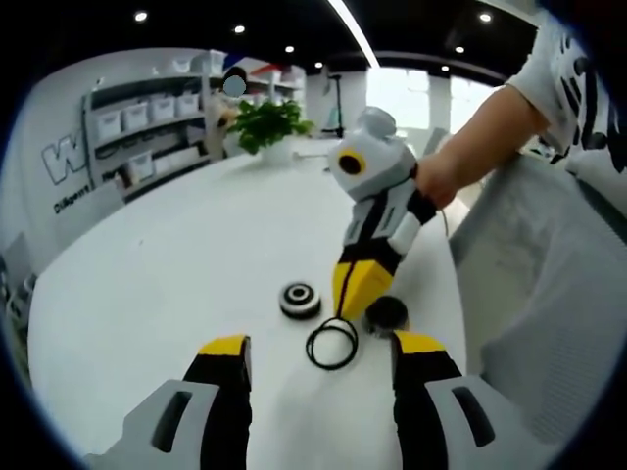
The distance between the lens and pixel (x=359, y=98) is 4120mm.
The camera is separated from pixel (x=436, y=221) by 360mm.
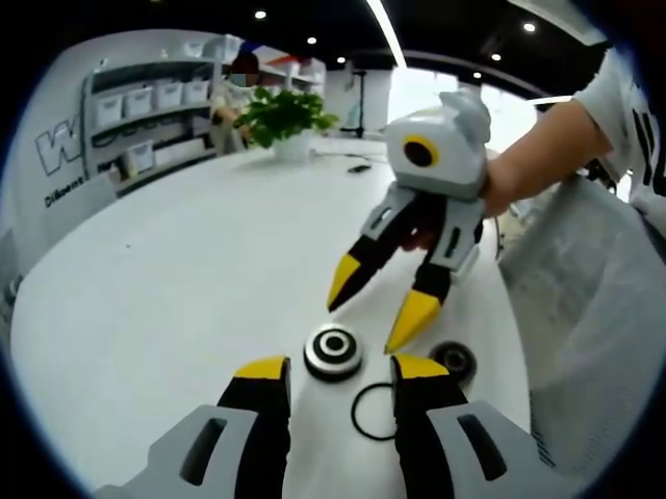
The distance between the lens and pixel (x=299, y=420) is 114mm.
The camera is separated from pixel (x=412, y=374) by 80mm.
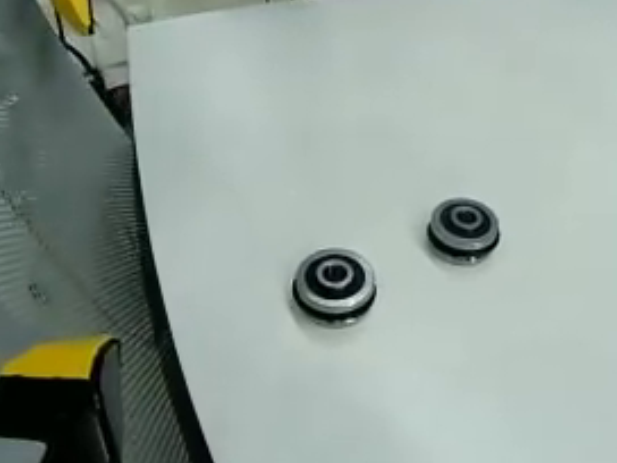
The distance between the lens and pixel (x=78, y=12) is 239mm.
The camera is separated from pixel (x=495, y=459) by 191mm.
